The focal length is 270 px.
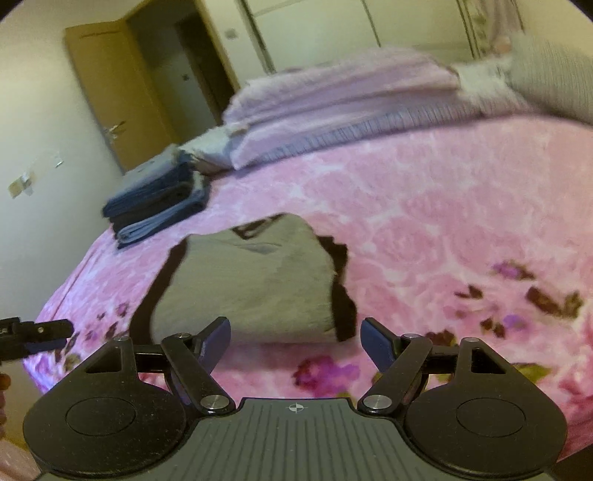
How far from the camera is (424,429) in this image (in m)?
0.044

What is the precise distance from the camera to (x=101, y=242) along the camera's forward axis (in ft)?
2.758

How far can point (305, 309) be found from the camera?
24.0 cm

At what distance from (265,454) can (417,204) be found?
417 millimetres

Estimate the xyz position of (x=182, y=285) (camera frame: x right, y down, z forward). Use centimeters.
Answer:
(-12.7, 3.5, 32.1)

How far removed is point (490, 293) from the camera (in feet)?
0.705

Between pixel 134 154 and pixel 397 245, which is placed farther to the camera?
pixel 134 154

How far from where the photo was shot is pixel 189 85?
2222 millimetres

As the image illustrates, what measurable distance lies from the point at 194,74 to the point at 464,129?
8.485ft

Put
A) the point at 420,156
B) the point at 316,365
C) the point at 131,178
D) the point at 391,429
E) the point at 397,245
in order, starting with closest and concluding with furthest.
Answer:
the point at 391,429 → the point at 316,365 → the point at 397,245 → the point at 420,156 → the point at 131,178

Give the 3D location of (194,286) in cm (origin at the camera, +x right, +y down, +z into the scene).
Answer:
(-10.7, 3.5, 31.1)

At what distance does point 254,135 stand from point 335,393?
0.744 metres

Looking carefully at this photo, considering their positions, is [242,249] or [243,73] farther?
[243,73]

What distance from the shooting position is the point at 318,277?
26.0 centimetres

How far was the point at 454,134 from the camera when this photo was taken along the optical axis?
532 mm

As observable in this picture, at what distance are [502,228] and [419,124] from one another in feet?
1.609

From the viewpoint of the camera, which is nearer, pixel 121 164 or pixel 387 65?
pixel 387 65

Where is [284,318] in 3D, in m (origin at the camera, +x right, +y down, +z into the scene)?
(0.001, 0.056, 0.242)

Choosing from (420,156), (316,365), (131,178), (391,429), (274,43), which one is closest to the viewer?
(391,429)

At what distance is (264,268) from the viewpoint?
0.298 meters

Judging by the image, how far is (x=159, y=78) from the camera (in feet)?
7.128

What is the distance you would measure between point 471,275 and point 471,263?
0.064 ft

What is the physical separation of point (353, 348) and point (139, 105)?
91.06 inches
